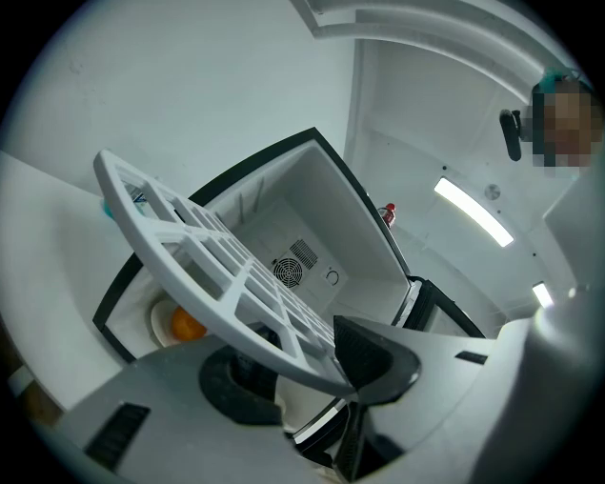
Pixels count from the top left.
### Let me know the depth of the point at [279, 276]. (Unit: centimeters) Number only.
36.5

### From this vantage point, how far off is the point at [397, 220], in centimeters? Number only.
237.3

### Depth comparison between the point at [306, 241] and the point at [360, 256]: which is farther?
point at [306, 241]

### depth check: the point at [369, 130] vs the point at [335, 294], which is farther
point at [369, 130]

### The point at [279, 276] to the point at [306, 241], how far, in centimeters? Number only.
12.4

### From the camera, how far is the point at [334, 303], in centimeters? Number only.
40.7

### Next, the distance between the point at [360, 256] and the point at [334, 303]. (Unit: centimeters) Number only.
16.9

